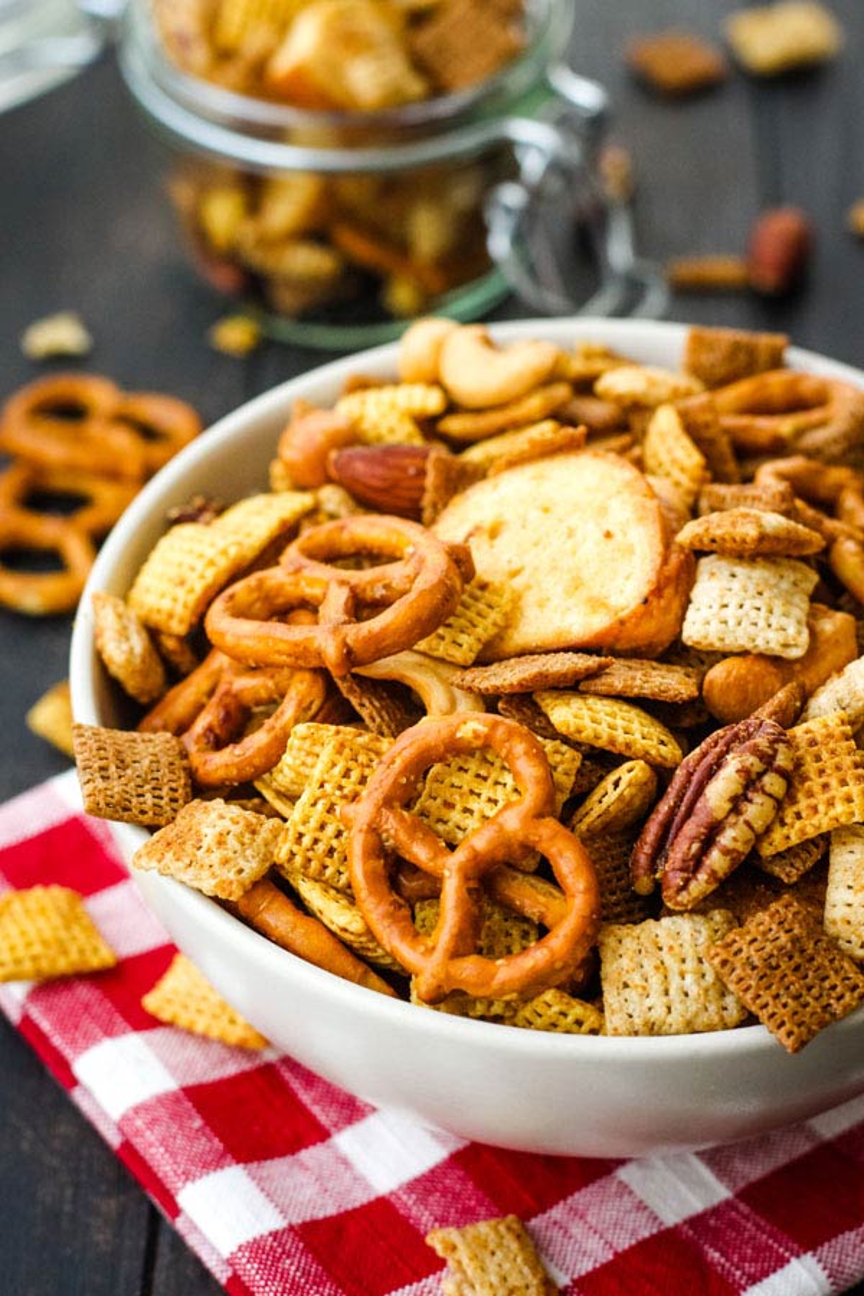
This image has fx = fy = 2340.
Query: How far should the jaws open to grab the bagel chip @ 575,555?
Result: About 4.2 centimeters across.
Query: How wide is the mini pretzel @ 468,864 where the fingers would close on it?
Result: Maybe 4.2 centimeters.
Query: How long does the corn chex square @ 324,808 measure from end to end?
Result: About 2.4 centimeters, I think.
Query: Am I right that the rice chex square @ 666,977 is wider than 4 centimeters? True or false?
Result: false
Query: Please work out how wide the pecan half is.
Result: roughly 1.5 centimeters
